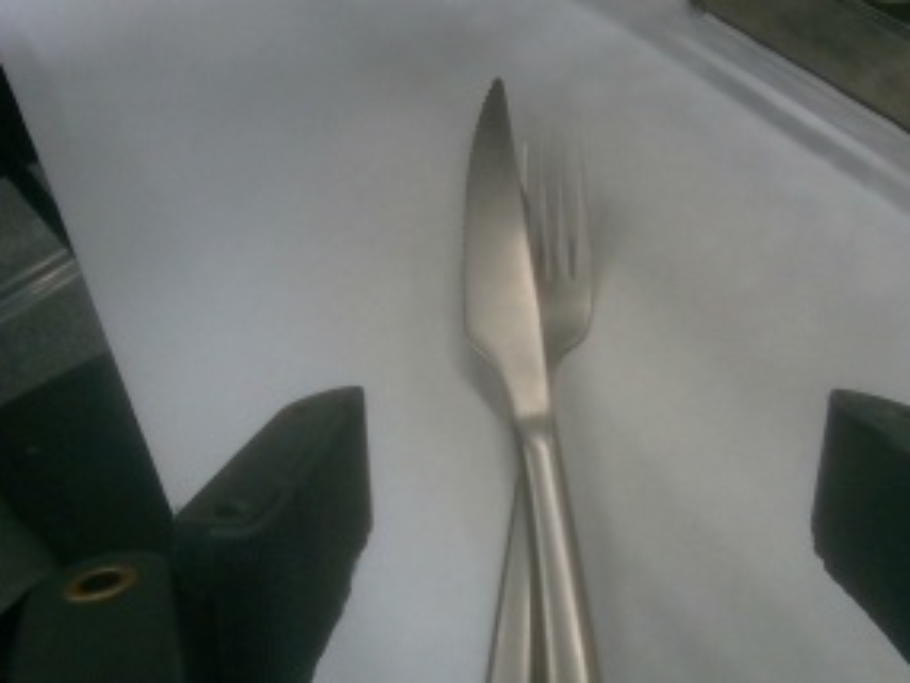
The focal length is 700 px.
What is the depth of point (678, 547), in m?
0.166
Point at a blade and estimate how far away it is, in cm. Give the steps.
Position in the image: (499, 298)
Edges: (468, 250), (528, 243)
Size in the image = √((528 − 468)² + (250 − 243)²) = 60 px
True size ≈ 1.7 cm
Distance = focal length × true size / size in the image = 700 × 1.7 / 60 = 19.8 cm
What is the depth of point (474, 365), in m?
0.202
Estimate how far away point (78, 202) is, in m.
0.269
